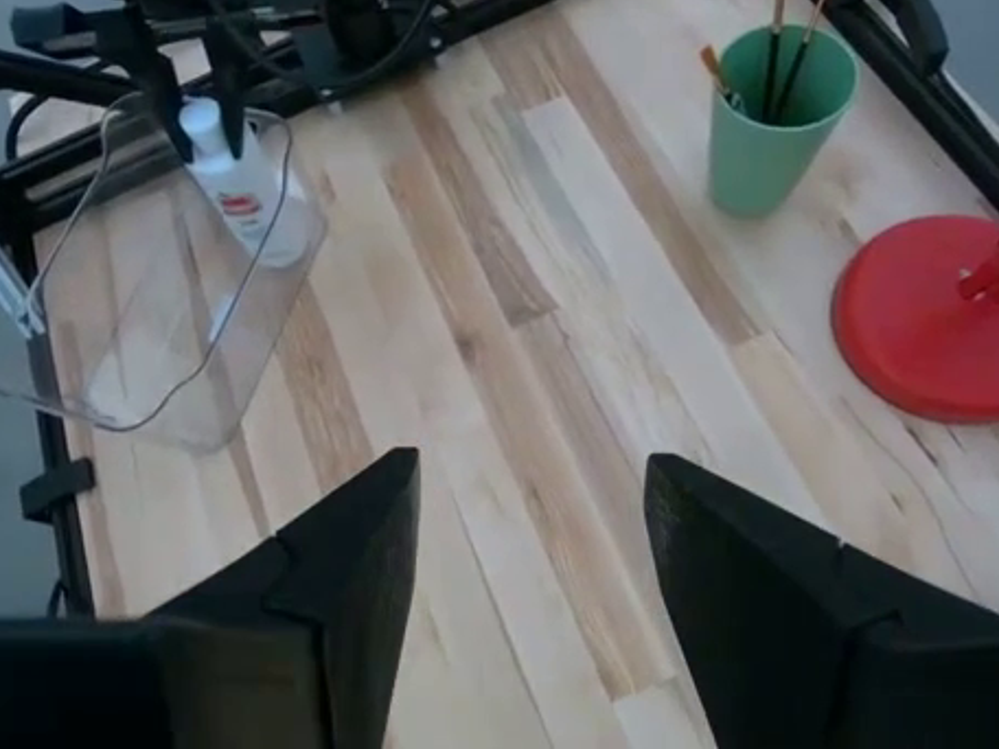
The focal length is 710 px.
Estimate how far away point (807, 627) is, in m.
0.064
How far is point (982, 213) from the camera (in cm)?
51.9
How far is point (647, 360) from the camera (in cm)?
52.1
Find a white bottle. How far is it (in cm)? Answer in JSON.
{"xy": [237, 180], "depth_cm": 49.8}
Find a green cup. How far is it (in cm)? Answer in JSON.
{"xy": [759, 154], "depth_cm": 46.3}
